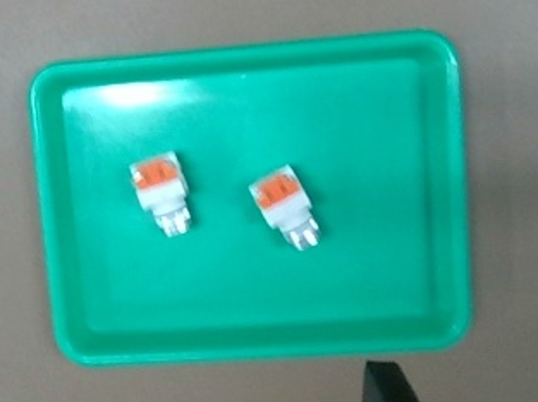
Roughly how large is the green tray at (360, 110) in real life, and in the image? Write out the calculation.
Physical span ~ 33.8 cm
Edge pixels: (41, 215), (465, 187)
Span in pixels = sqrt((465 - 41)**2 + (215 - 187)**2) = 425 px
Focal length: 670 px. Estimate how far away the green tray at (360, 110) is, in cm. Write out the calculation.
Depth = focal length * physical span / span in pixels = 670 * 33.8 / 425 = 53.3 cm
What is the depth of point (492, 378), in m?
0.56
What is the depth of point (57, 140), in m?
0.55
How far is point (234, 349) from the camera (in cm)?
54.8
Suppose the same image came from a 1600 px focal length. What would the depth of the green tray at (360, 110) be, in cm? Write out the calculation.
Depth = focal length * physical span / span in pixels = 1600 * 33.8 / 425 = 127.2 cm
